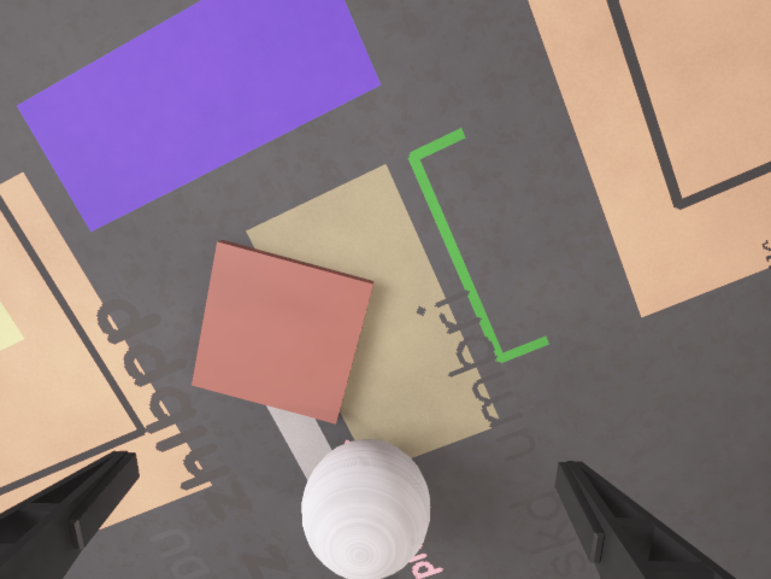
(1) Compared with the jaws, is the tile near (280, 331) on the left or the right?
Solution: Left, that's it.
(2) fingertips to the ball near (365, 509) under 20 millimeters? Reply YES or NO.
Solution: NO
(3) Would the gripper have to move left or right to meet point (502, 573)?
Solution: Right, no doubt.
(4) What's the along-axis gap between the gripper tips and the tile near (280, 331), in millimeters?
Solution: Still 56 millimeters.
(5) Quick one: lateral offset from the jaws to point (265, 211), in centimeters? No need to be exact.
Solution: I'd say 3 centimeters left.
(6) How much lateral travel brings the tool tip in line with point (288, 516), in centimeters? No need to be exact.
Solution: Roughly 3 centimeters left.
